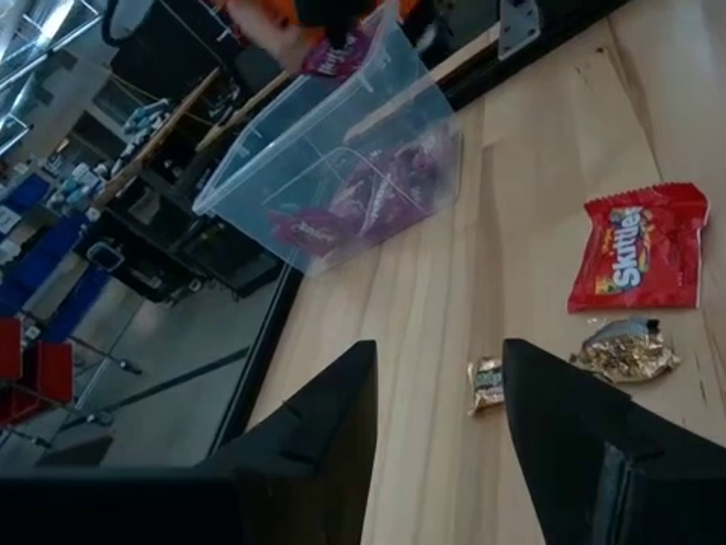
> Identify whichever of the spot at (x=716, y=507) and the spot at (x=404, y=238) lies farther from the camera.
a) the spot at (x=716, y=507)
b) the spot at (x=404, y=238)
b
> I want to know how far the spot at (x=418, y=359) is from the camera.
a) 35.6 centimeters
b) 66.6 centimeters
a
> How far does the camera sit from the spot at (x=640, y=223)?
a) 27.1 centimeters
b) 14.5 centimeters
a
